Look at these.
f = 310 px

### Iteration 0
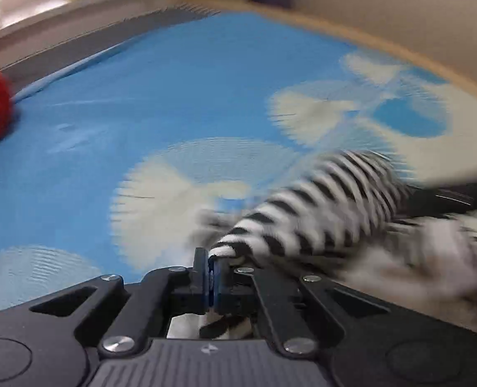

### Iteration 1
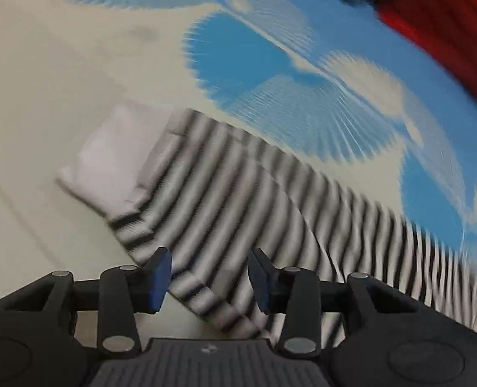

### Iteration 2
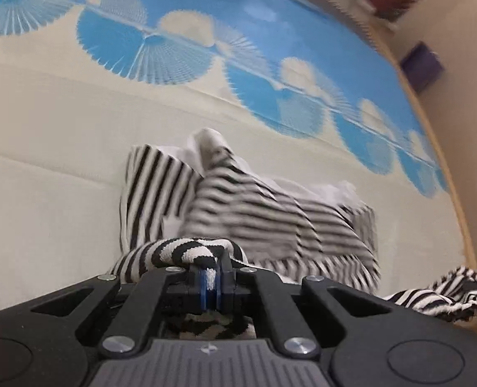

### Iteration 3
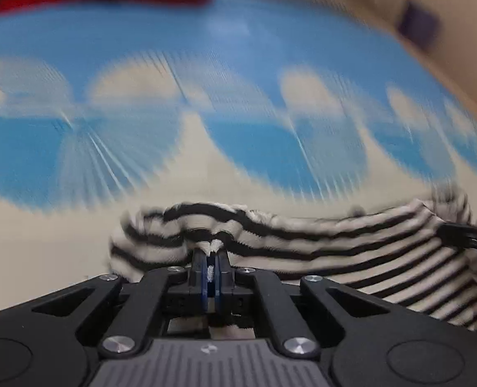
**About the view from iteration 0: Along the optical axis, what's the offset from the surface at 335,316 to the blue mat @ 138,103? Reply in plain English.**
The blue mat @ 138,103 is farther from the camera than the surface at 335,316 by 50.2 centimeters.

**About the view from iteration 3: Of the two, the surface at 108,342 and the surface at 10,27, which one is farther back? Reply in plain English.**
Between the surface at 108,342 and the surface at 10,27, the one lying at greater depth is the surface at 10,27.

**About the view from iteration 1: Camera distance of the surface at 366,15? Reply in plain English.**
The camera's distance to the surface at 366,15 comes out to 55.9 centimeters.

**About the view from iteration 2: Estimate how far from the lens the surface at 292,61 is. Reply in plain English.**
The camera's distance to the surface at 292,61 comes out to 76.1 centimeters.

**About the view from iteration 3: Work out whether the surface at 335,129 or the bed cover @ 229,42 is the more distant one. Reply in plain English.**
Between the surface at 335,129 and the bed cover @ 229,42, the object deeper in the scene is the bed cover @ 229,42.

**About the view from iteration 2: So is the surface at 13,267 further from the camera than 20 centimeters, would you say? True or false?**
true

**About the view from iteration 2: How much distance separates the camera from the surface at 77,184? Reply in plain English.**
Seen from the camera, the surface at 77,184 lies at a depth of 33.1 centimeters.

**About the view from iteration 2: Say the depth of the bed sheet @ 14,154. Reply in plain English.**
The image puts the bed sheet @ 14,154 at a depth of 29.7 centimeters.

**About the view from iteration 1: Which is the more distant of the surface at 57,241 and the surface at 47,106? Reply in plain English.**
From the camera's viewpoint, the farther of the surface at 57,241 and the surface at 47,106 is the surface at 47,106.

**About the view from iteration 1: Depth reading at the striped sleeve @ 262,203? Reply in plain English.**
The estimated depth of the striped sleeve @ 262,203 from the camera is 24.6 centimeters.

